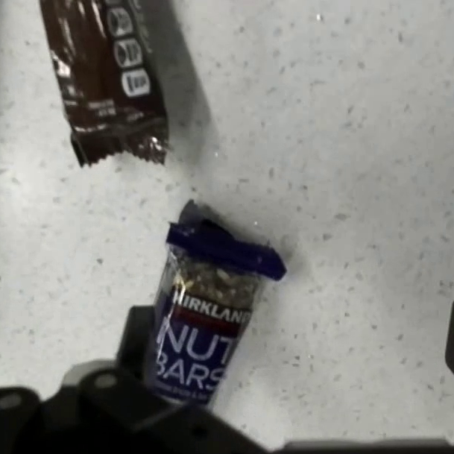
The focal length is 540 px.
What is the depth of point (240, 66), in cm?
18.6
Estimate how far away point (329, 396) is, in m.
0.239
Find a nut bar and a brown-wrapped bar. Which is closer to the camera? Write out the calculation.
Nut bar: at (202, 329), depth ≈ 20.3 cm
Brown-wrapped bar: at (109, 82), depth ≈ 17.0 cm
Comparison: 17.0 < 20.3
Closer: brown-wrapped bar
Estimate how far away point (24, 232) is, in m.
0.207
